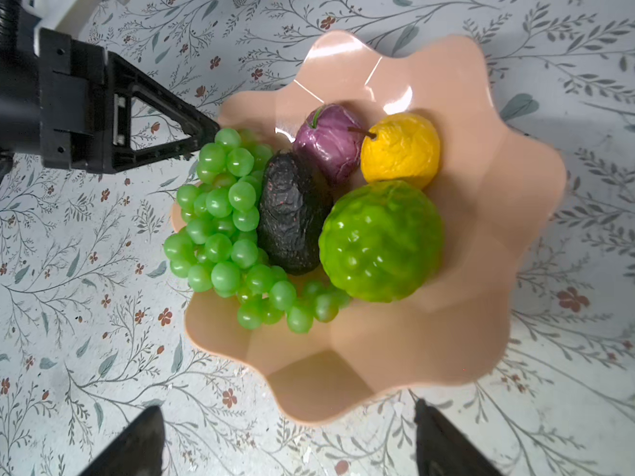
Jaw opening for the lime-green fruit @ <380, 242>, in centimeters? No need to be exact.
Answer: The width of the lime-green fruit @ <380, 242> is 7 cm.
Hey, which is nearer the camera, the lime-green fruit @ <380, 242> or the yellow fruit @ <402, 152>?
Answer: Of the two, the lime-green fruit @ <380, 242> and the yellow fruit @ <402, 152>, the one nearest the camera is the lime-green fruit.
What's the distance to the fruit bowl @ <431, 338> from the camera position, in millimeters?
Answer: The distance from the camera to the fruit bowl @ <431, 338> is 185 mm.
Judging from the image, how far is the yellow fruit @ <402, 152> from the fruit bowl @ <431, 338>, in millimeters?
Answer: The distance of the yellow fruit @ <402, 152> from the fruit bowl @ <431, 338> is about 106 mm.
